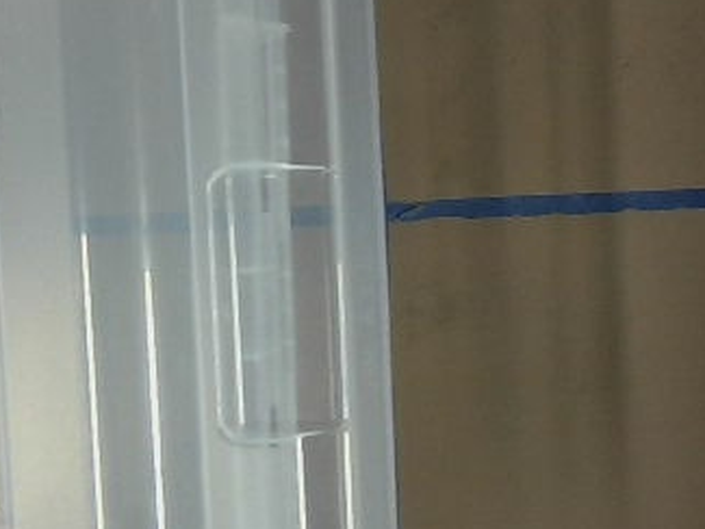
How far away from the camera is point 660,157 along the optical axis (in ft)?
1.594

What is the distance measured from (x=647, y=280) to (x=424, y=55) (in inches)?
6.10

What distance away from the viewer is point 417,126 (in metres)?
0.488

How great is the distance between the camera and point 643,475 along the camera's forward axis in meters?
0.499

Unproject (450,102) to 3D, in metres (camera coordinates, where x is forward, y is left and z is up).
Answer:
(0.487, -0.047, 0.078)

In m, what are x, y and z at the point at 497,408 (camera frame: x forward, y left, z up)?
(0.499, -0.072, -0.071)

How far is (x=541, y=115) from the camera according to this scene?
48.6cm

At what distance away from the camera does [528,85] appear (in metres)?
0.485

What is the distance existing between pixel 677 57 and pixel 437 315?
0.170m

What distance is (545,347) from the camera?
0.496 meters

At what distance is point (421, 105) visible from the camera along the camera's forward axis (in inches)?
19.18

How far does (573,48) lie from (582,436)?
0.190 m

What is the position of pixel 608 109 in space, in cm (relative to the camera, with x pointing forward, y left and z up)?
(48.5, -12.4, 7.5)

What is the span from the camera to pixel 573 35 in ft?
1.583

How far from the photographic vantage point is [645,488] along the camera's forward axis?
49.9 cm

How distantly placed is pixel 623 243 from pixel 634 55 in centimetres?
9.1
